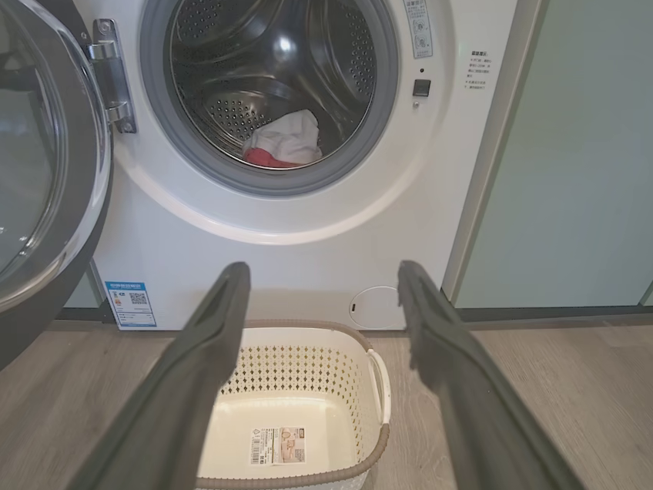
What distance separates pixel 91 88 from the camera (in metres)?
0.35

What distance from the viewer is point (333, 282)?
0.67 metres

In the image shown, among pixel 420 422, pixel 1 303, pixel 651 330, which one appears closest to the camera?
pixel 1 303

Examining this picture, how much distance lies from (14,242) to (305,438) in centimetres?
46.1

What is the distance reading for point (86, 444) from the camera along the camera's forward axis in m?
0.58

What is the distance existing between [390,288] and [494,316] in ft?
0.87

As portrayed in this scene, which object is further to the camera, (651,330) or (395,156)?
(651,330)

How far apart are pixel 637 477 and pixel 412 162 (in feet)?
1.95

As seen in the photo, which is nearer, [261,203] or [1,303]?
[1,303]

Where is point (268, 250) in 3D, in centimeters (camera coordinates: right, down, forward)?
(-9.7, 0.8, 62.8)

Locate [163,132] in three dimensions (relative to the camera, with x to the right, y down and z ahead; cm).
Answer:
(-22.7, -15.7, 52.1)

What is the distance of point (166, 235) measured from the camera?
60.5 cm

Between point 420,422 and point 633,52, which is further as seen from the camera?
point 420,422

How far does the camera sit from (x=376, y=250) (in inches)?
25.03

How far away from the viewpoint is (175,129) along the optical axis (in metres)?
0.52

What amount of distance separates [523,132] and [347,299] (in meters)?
0.40

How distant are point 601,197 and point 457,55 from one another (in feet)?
1.19

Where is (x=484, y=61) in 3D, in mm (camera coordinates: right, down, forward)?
(202, -235, 466)

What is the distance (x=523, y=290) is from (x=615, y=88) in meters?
0.38

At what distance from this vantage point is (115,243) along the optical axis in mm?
613

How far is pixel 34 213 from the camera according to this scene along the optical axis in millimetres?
393

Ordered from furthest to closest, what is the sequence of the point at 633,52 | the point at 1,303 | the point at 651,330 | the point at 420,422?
the point at 651,330 > the point at 420,422 > the point at 633,52 > the point at 1,303

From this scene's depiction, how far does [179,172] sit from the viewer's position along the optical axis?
1.834 feet
